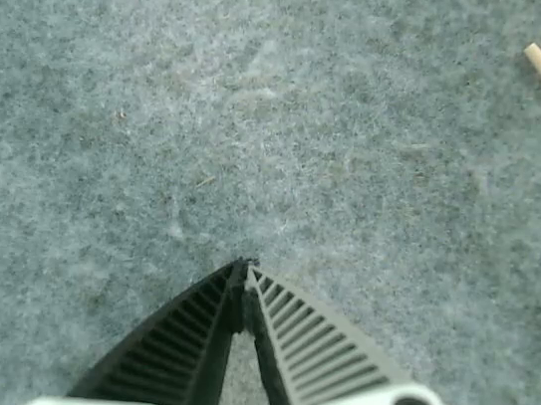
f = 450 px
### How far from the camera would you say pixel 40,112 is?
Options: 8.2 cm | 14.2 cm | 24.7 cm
14.2 cm

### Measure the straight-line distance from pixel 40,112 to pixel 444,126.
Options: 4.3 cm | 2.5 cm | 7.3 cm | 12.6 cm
12.6 cm

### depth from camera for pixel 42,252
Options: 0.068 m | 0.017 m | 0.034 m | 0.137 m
0.137 m

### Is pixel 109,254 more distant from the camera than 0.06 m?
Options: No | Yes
Yes

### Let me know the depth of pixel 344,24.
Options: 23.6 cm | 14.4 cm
14.4 cm

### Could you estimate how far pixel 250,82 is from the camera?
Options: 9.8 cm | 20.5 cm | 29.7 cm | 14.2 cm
14.2 cm

